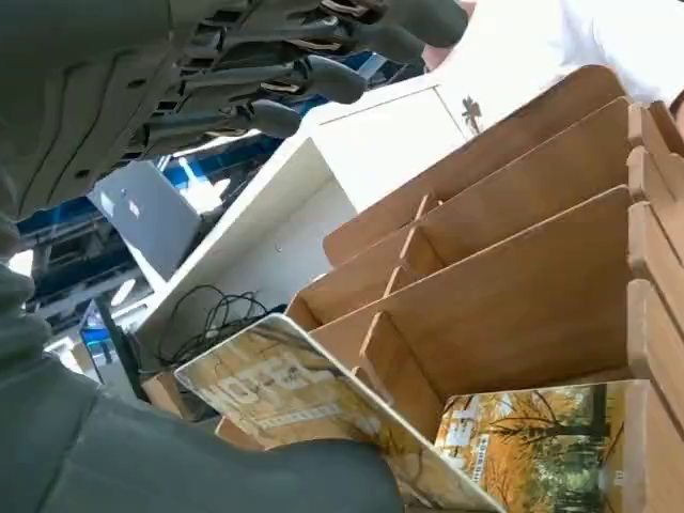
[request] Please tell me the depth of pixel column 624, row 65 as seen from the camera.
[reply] 602 millimeters
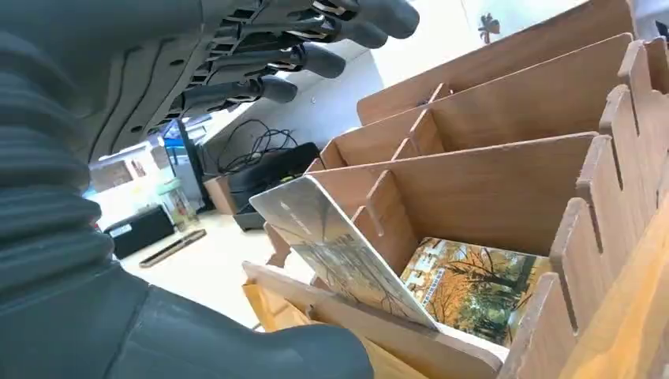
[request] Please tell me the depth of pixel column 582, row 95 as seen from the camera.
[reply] 143 millimeters
